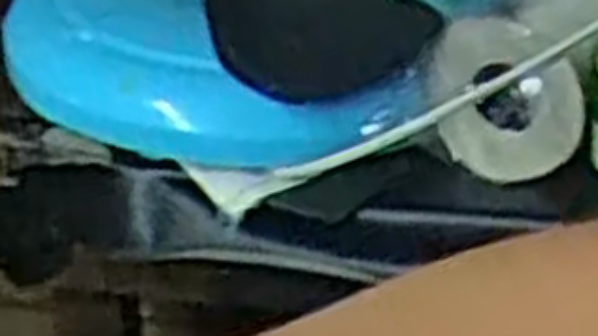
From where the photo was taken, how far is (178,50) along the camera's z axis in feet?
2.481

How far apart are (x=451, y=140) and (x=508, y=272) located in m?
0.344

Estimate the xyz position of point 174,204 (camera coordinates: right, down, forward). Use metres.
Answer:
(-0.064, 0.019, 0.715)

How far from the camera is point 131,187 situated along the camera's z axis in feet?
2.473

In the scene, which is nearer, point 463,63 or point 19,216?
point 463,63

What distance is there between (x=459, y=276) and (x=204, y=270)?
1.346 ft

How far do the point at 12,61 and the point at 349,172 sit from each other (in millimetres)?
212

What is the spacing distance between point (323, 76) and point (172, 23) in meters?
0.091

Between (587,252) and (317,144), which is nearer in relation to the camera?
(587,252)

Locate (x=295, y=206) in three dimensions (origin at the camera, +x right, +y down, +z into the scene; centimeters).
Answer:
(-0.2, 2.0, 70.3)

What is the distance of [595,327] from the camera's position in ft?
1.095

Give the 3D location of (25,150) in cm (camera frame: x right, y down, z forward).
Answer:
(-14.9, -1.0, 75.7)

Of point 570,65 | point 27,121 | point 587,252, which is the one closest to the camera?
point 587,252

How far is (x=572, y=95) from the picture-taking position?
680 mm

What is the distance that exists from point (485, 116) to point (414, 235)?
0.229 feet

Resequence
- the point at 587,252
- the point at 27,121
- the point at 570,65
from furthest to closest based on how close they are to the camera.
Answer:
the point at 27,121
the point at 570,65
the point at 587,252

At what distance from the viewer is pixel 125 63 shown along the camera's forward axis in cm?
74.5

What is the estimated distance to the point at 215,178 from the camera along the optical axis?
715 millimetres

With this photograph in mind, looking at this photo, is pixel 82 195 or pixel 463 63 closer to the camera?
pixel 463 63

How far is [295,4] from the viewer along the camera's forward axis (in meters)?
0.800

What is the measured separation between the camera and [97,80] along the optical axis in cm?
73.6

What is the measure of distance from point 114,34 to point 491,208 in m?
0.225

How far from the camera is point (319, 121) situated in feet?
2.299
